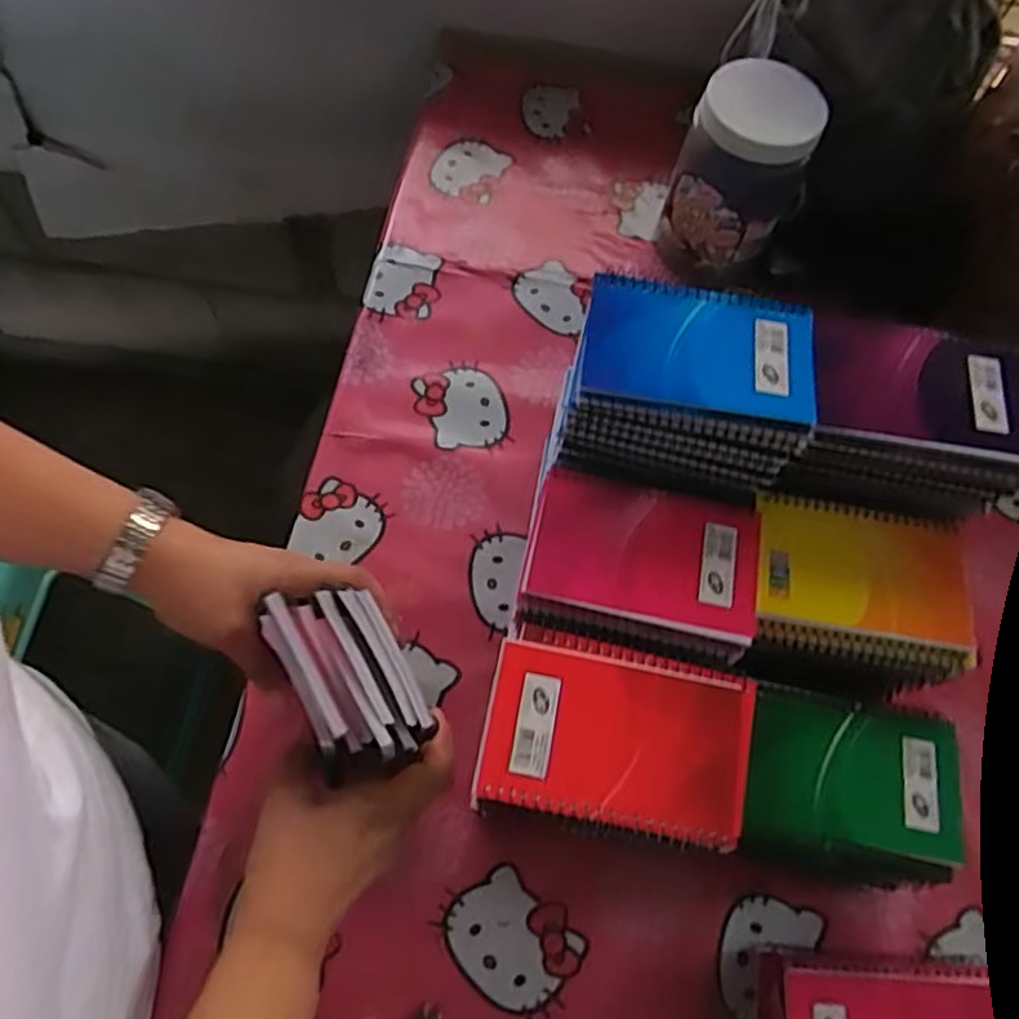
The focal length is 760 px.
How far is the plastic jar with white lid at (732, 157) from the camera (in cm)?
66.4
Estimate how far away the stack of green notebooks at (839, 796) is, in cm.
49.4
